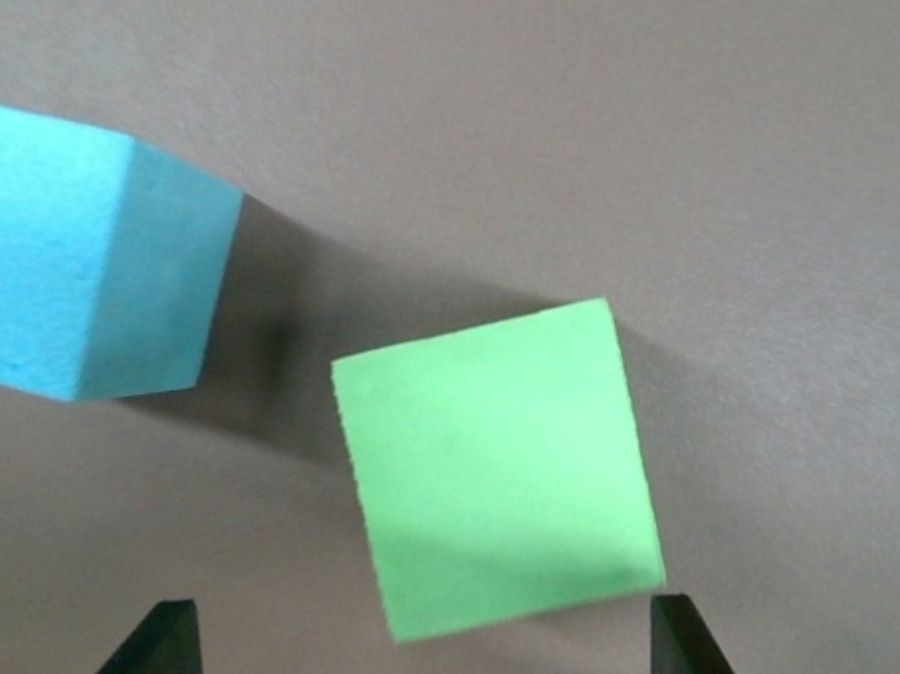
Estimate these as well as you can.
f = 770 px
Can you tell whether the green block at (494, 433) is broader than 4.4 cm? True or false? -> true
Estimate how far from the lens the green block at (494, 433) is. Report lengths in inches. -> 6 in
